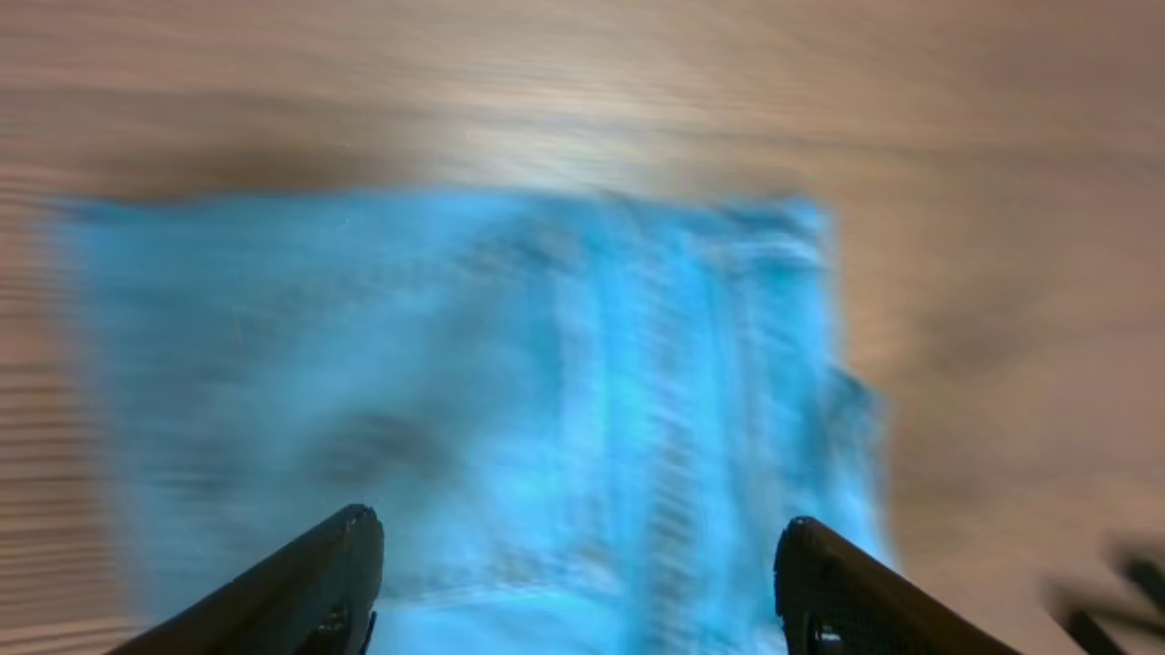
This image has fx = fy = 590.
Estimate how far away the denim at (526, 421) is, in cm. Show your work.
Physical span ≈ 37.4 cm
Edge pixels: (100, 424), (879, 419)
Span in pixels = √((879 − 100)² + (424 − 419)²) = 779 px
Depth = focal length × physical span ÷ span in pixels = 590 × 37.4 ÷ 779 = 28.3 cm
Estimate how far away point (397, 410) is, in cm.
26.2
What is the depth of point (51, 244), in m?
0.22
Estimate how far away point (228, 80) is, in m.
0.23
